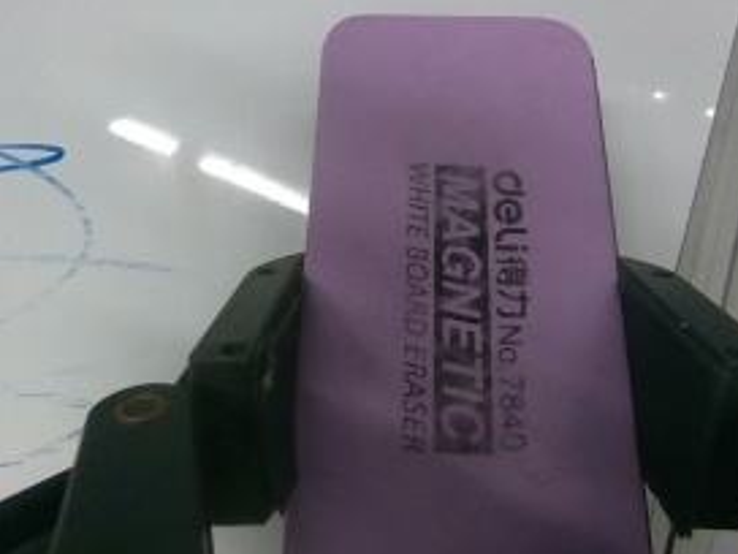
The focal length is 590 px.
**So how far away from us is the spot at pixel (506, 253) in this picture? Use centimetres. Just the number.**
8.1

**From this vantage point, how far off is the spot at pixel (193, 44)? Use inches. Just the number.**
5.6

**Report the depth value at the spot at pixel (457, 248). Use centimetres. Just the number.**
8.2

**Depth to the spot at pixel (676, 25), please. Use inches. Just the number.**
5.6

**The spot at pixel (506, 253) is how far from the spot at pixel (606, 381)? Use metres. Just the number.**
0.022

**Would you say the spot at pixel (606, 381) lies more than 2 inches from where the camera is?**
yes

